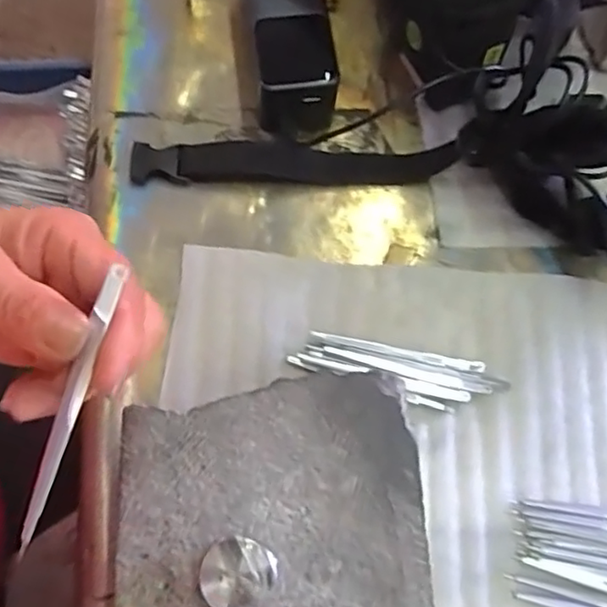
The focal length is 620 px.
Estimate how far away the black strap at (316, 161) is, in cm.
42.4
